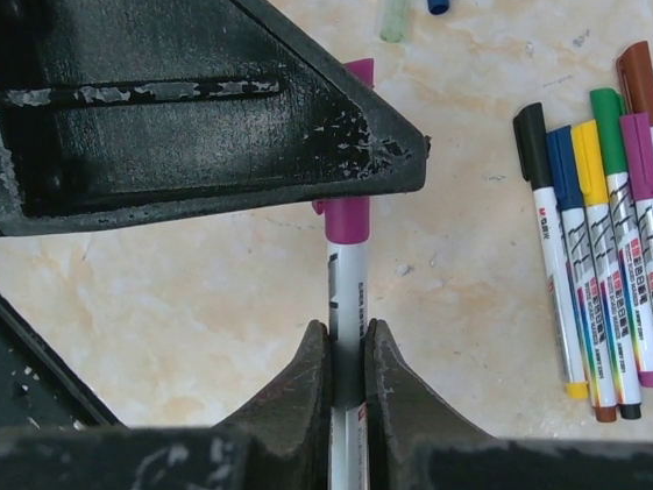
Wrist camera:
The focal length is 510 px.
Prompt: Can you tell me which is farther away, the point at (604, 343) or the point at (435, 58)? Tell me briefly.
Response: The point at (435, 58) is further.

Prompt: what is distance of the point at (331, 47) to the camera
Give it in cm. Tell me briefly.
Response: Approximately 27.5 cm.

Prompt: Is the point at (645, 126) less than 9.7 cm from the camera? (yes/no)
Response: No.

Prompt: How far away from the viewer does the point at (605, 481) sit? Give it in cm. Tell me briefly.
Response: It's 3.1 cm away.

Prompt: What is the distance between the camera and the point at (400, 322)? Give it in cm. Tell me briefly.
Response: 25.1 cm or so.

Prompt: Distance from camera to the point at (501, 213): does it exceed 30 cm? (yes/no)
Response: No.

